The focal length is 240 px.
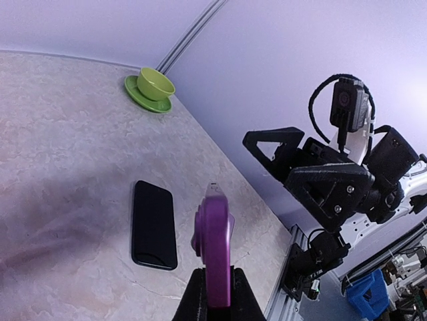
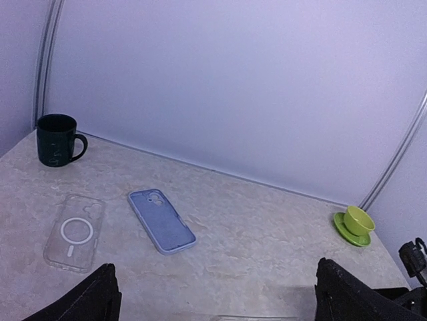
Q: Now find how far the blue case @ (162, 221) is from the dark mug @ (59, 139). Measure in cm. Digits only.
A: 25.4
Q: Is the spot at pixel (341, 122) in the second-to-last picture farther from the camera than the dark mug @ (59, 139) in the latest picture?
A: No
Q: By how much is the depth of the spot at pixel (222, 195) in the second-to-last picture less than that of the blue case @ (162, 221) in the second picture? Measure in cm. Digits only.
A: 34.0
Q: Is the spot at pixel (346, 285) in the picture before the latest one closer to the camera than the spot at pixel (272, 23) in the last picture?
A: No
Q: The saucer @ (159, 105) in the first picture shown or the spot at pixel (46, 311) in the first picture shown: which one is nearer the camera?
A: spot at pixel (46, 311) in the first picture shown
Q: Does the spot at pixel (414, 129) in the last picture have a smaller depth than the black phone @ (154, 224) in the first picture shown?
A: No
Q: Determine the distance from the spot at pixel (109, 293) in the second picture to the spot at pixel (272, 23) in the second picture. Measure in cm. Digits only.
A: 59.7
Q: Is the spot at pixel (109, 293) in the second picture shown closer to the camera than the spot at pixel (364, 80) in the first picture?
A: Yes
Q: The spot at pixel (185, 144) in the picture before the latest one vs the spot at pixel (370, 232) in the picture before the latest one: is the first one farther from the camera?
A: Yes
